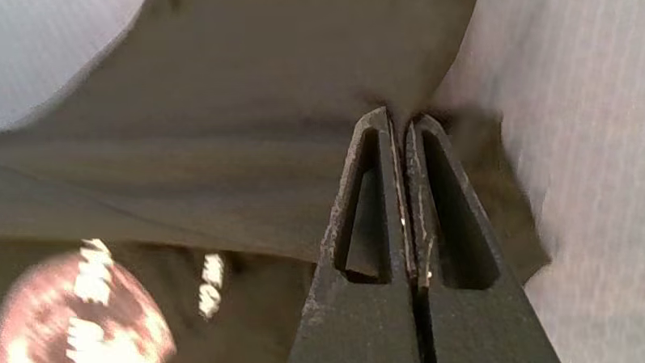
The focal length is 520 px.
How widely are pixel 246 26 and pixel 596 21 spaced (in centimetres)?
15.4

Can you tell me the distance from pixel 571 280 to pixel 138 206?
188mm

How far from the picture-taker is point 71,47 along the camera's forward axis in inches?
12.70

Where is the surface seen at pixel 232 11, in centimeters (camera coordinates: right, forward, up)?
(-4.2, 24.1, 8.0)

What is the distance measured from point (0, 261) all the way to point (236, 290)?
5.04 inches

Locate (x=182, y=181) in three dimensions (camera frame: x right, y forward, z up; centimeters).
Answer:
(-6.3, 23.8, 0.1)

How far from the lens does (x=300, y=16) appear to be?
234mm

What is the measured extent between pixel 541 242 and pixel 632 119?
0.06 m

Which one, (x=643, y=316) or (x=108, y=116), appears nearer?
(x=643, y=316)

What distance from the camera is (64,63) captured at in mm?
323

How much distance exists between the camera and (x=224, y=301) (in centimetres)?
23.7

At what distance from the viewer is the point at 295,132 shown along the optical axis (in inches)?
9.00

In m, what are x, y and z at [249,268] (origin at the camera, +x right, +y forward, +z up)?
(-0.032, 0.238, -0.038)

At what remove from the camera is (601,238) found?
20.0cm

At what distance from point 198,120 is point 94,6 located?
0.458 feet

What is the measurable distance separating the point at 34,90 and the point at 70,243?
0.13m

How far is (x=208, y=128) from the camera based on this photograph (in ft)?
0.79

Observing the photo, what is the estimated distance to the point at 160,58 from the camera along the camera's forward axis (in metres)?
0.25

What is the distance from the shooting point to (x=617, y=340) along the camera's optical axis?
19.4 cm
